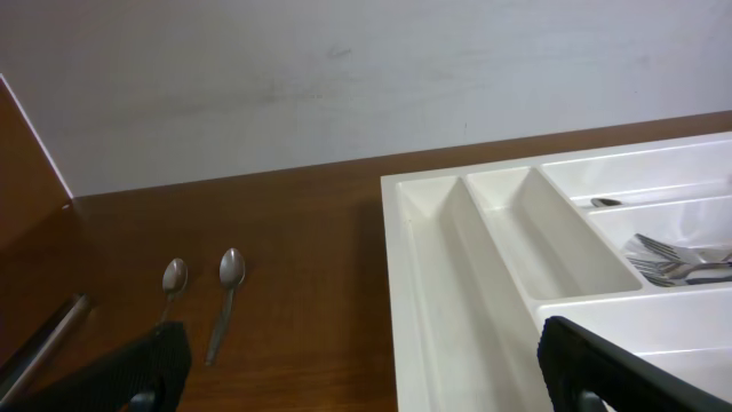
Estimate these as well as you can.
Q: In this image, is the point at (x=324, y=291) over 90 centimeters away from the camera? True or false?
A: false
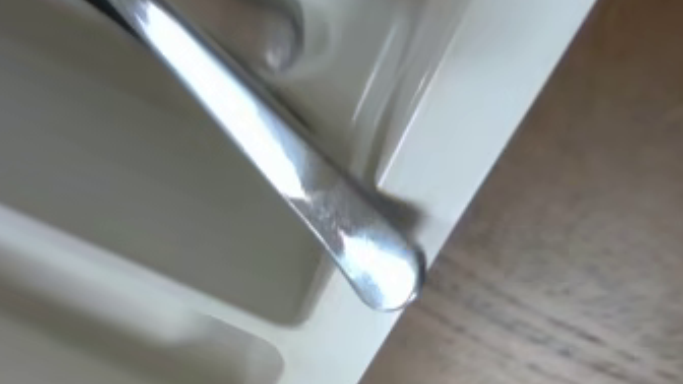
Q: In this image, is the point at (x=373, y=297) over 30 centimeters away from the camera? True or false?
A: false
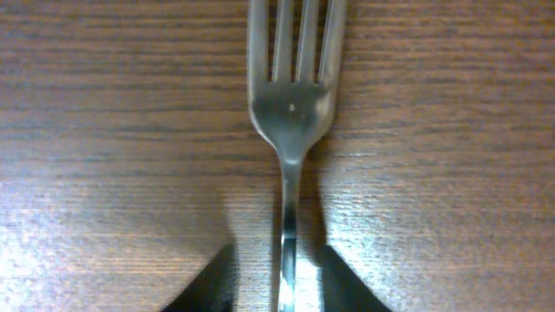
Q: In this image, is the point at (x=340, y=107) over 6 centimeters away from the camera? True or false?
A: true
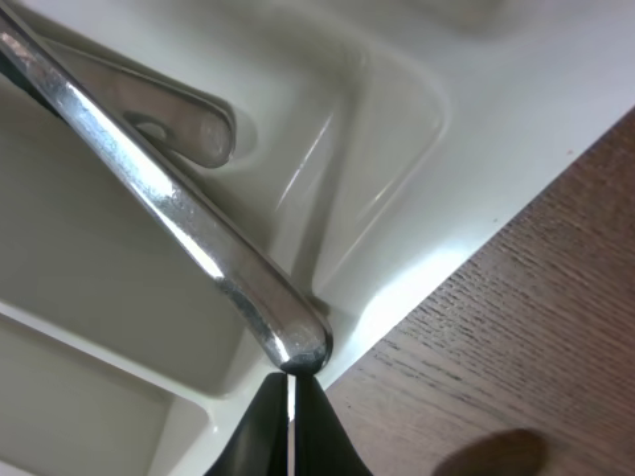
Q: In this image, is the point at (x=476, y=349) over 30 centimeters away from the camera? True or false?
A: false
